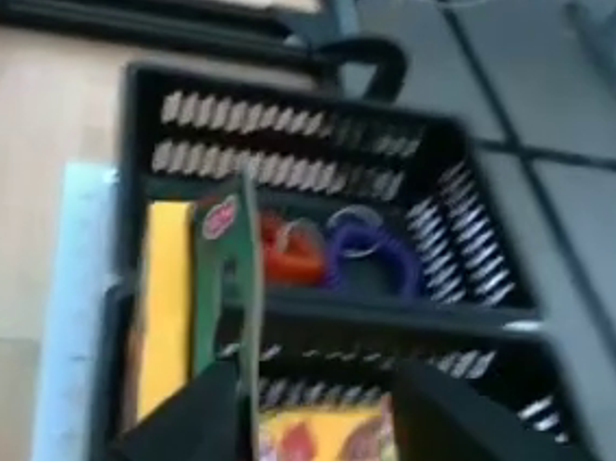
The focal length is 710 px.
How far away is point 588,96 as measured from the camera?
2.72 metres

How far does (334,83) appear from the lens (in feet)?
2.14

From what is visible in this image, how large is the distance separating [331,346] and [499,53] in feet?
8.87

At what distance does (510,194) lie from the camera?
213.7 cm

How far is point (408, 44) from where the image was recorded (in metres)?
2.59

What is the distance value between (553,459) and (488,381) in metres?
0.19

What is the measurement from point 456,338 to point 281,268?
76 mm

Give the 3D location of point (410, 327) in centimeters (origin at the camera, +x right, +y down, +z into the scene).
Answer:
(3.3, 3.2, 23.4)

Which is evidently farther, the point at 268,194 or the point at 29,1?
the point at 29,1

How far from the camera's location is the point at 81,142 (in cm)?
51.7

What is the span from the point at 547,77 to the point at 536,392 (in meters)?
2.69

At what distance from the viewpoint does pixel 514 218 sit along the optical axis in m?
2.07

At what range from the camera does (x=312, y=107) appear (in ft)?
1.01

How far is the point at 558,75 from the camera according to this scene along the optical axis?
9.089 feet

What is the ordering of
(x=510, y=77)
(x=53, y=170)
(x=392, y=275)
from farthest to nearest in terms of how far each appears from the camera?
(x=510, y=77) > (x=53, y=170) > (x=392, y=275)

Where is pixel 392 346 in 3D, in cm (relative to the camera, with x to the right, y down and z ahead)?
(2.8, 3.9, 23.8)

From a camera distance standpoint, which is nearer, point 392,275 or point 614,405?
point 392,275

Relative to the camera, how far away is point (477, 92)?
8.190 ft

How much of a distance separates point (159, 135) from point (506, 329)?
0.523ft

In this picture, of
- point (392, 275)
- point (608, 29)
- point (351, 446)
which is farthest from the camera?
point (608, 29)

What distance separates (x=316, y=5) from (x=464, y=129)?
1.562 ft

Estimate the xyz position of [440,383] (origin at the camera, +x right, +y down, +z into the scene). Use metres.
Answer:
(0.018, 0.021, 0.097)

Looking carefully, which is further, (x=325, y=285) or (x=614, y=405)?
(x=614, y=405)
